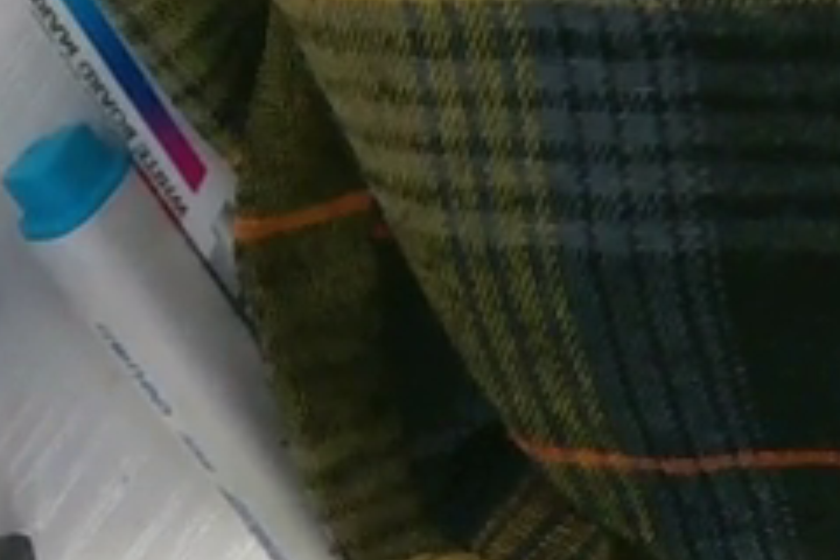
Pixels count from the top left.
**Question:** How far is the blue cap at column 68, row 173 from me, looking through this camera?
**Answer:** Close to 0.129 meters.

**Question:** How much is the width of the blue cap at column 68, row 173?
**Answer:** About 0.011 meters, judging by the image.

